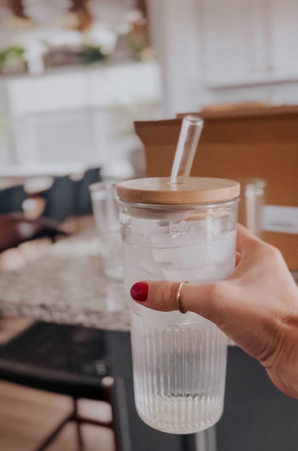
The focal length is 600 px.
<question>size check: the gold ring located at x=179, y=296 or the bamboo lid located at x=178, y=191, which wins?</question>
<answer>The bamboo lid</answer>
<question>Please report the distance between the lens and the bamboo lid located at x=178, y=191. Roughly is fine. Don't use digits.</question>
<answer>Thirty-seven centimetres</answer>
